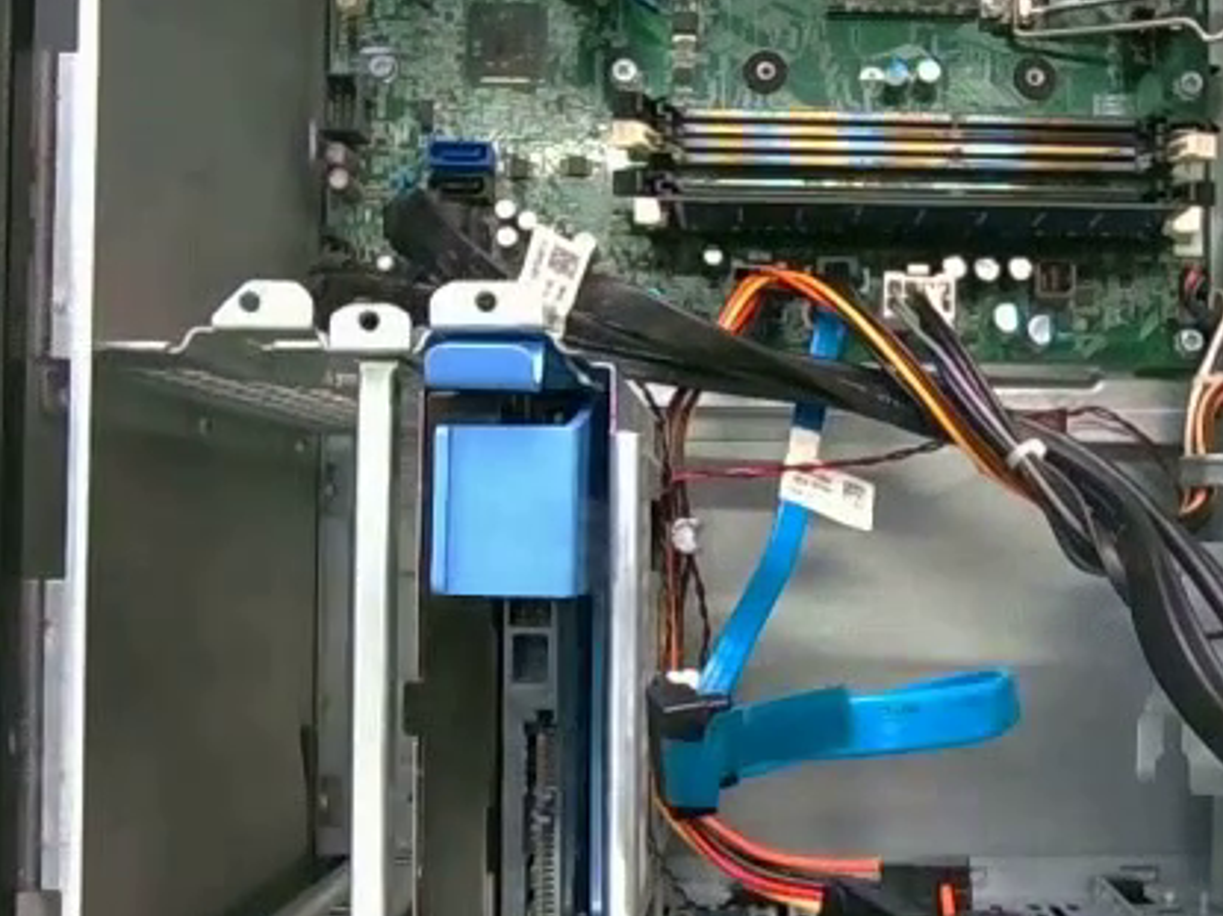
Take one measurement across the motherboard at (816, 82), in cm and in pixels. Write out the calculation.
True span ≈ 24.1 cm
Opposite edges: (331, 82), (1212, 82)
Span in the image = 1212 − 331 = 881 px
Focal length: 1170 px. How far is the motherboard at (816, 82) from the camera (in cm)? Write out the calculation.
Depth = focal length × true span / span in the image = 1170 × 24.1 / 881 = 32.0 cm
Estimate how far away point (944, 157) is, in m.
0.313
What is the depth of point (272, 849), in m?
0.287
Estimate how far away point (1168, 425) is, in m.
0.329
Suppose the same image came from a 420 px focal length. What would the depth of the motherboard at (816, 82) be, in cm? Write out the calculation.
Depth = focal length × true span / span in the image = 420 × 24.1 / 881 = 11.5 cm
